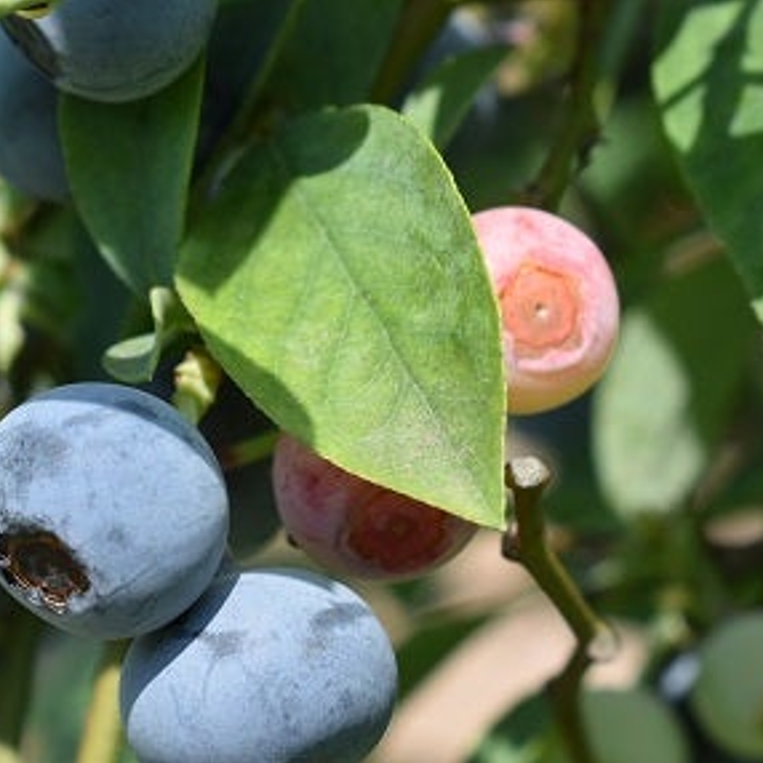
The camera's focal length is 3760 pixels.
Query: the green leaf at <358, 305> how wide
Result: 1.6 cm.
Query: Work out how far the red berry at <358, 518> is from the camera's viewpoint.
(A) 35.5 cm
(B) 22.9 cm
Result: (B)
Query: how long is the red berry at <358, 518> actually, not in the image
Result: 1.2 cm.
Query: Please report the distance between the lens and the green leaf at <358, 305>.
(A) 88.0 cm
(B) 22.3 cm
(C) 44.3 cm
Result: (B)
